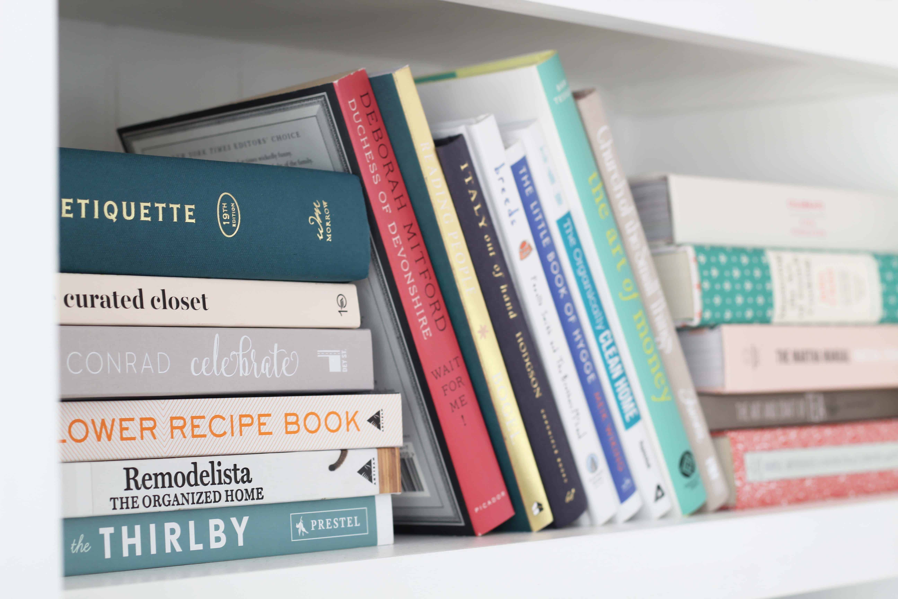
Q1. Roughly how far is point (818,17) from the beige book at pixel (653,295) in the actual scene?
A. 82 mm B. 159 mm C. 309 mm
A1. B. 159 mm

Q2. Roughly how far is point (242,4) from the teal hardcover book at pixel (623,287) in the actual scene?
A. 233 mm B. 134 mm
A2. A. 233 mm

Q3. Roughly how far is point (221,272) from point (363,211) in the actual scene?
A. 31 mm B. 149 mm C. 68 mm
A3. C. 68 mm

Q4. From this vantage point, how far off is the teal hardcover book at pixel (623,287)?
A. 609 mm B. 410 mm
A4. A. 609 mm

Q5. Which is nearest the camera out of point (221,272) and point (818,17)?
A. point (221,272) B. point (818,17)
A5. A. point (221,272)

